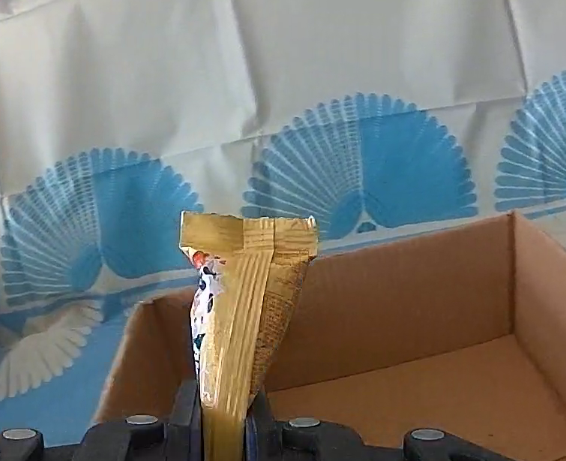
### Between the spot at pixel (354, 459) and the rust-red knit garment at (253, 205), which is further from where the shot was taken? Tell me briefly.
I can't find the rust-red knit garment in this picture.

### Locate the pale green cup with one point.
I can't see the pale green cup here.

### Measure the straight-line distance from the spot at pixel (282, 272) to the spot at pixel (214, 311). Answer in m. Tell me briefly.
roughly 0.020 m

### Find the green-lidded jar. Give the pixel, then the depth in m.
I don't see a green-lidded jar.

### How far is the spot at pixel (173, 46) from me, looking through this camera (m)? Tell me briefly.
The spot at pixel (173, 46) sits about 0.591 m away.

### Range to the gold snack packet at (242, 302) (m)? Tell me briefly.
Close to 0.132 m.

